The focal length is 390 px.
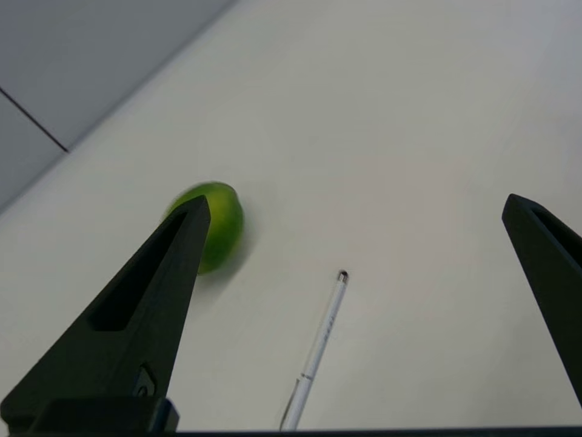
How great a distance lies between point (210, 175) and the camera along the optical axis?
0.426 meters

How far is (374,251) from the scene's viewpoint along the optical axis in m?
0.347

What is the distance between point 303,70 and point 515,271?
12.99 inches

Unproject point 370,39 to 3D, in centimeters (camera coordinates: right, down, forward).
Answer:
(10.1, -22.6, 48.6)

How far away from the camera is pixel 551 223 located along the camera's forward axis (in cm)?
9.4

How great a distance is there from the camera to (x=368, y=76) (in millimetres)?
455

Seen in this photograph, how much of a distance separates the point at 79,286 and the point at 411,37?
462 mm

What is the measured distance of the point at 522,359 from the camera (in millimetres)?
280

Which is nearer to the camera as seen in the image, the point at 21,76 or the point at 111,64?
the point at 21,76

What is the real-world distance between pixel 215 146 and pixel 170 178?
6.0 cm

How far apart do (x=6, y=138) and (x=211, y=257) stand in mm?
265

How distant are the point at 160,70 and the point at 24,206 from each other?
0.740 feet

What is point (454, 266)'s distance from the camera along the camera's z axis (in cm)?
32.6

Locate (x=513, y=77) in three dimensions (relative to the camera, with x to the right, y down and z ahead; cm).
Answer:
(25.0, -15.8, 41.4)

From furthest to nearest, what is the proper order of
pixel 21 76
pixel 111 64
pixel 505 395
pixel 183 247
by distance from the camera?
pixel 111 64
pixel 21 76
pixel 505 395
pixel 183 247

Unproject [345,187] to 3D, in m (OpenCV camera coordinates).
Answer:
(0.055, -0.030, 0.386)

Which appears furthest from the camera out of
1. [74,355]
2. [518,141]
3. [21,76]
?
[21,76]

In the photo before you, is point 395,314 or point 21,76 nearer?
point 395,314

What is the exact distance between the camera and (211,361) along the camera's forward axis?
329 millimetres

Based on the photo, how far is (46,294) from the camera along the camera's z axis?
392mm

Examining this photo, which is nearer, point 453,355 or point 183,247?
point 183,247

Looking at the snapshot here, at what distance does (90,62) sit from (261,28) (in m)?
0.213

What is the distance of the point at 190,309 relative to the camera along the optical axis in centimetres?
35.6
